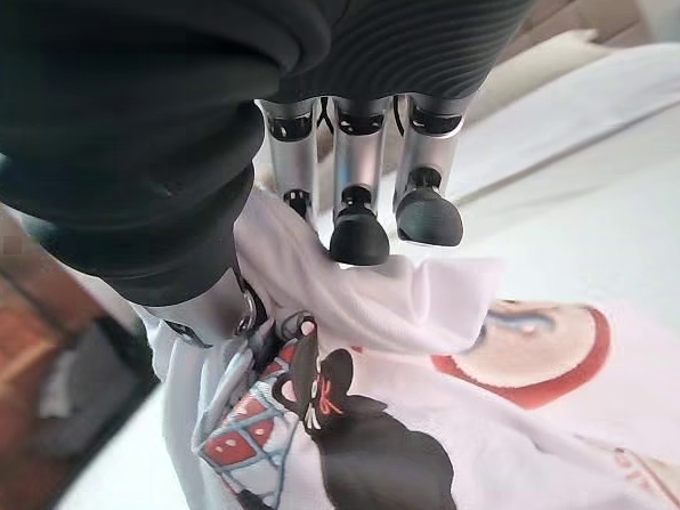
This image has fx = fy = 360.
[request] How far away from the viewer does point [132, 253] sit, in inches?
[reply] 2.5 in
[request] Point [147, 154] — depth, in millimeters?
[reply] 52 mm
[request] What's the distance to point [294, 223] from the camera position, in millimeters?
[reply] 138 mm
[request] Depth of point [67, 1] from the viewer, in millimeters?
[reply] 37 mm
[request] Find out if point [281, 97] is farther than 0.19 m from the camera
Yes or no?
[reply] no
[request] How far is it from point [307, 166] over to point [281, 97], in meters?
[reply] 0.038 m
